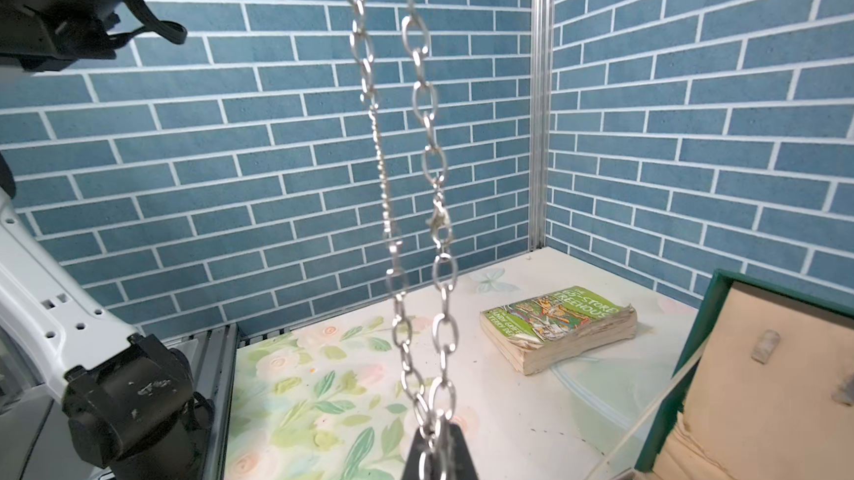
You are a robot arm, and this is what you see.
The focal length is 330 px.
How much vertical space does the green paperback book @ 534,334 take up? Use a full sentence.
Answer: In this pose, the height of the green paperback book @ 534,334 is 45 millimeters.
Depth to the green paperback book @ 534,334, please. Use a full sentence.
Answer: Looking through the camera, the green paperback book @ 534,334 is about 482 millimeters away.
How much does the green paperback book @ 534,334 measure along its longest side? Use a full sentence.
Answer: Lengthwise, the green paperback book @ 534,334 comes in at around 208 millimeters.
